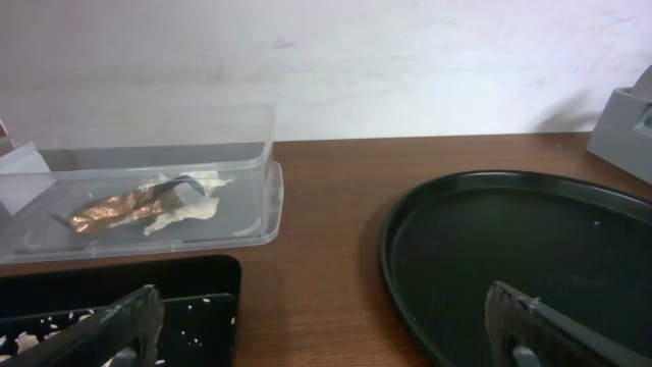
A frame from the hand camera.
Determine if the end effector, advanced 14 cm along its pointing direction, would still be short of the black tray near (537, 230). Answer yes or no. Yes
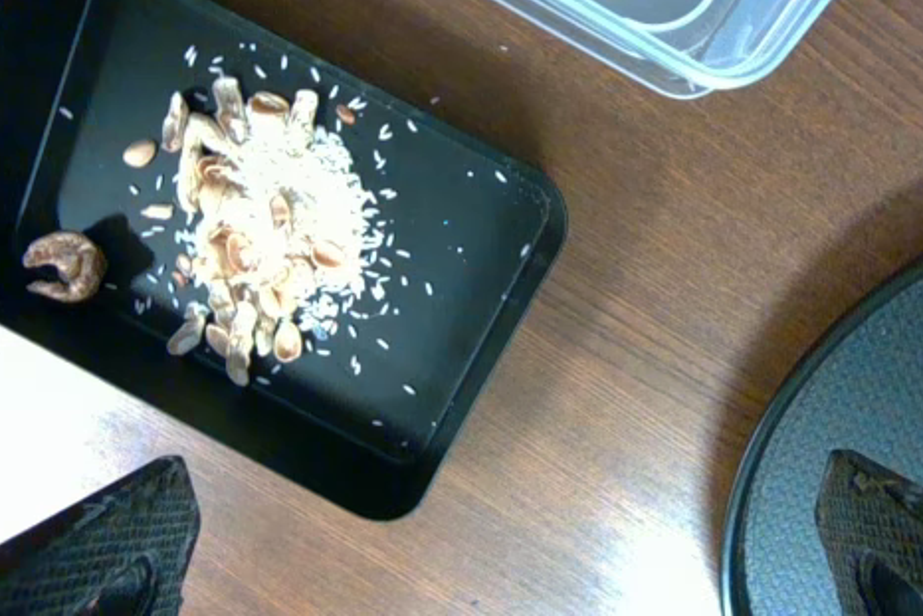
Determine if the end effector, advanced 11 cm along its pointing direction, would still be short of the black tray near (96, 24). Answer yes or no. Yes
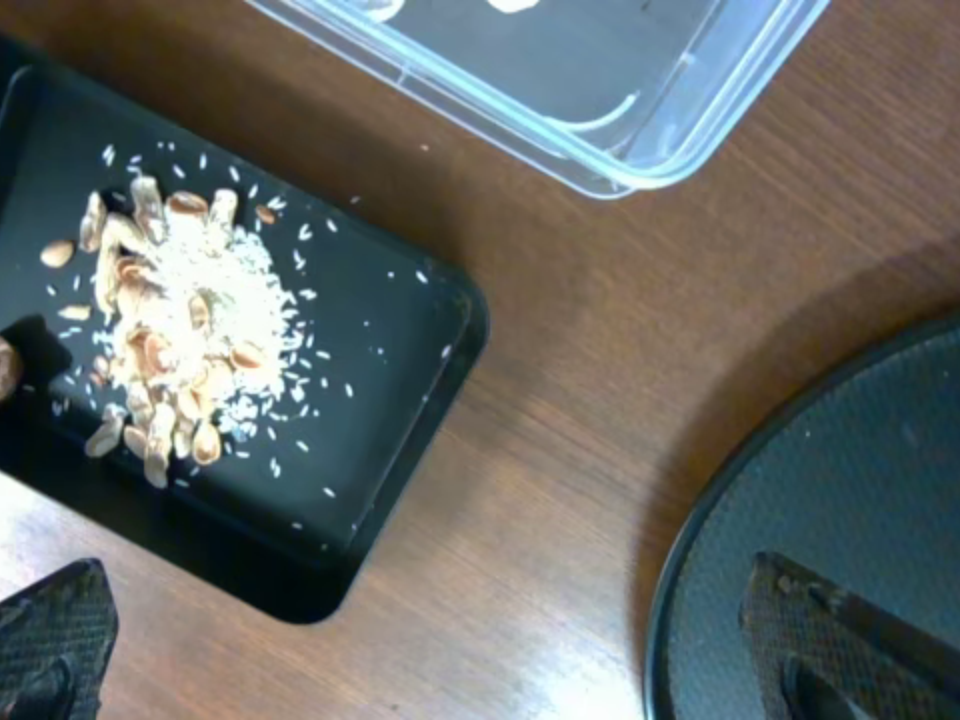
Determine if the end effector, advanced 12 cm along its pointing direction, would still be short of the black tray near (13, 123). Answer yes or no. Yes
